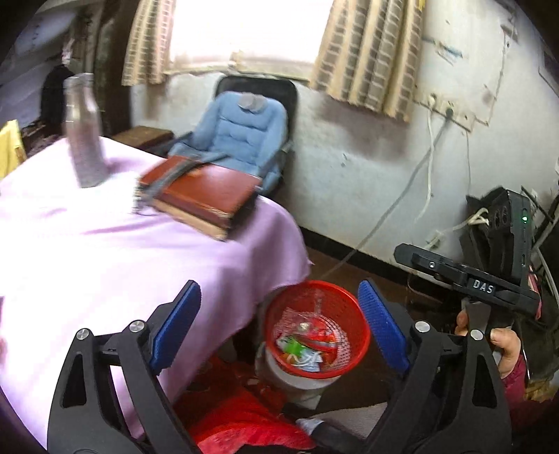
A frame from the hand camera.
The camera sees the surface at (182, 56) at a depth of 962 mm.
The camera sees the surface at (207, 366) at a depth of 399 mm.
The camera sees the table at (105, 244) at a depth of 196 mm.
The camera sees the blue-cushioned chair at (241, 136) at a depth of 972 mm.
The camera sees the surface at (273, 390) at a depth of 399 mm.
